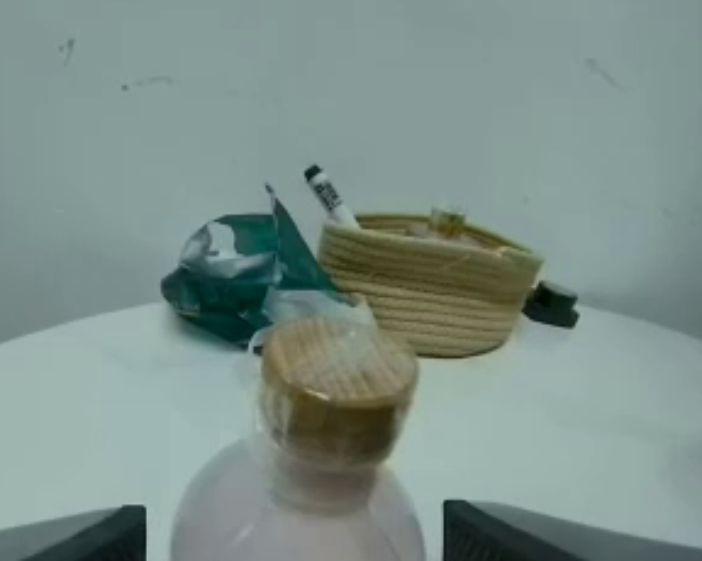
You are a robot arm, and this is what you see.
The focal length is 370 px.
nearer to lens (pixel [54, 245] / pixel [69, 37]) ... pixel [69, 37]
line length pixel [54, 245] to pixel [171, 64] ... 8 inches
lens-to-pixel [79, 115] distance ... 10 inches
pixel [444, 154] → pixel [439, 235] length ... 5 inches
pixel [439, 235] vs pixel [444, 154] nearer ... pixel [439, 235]
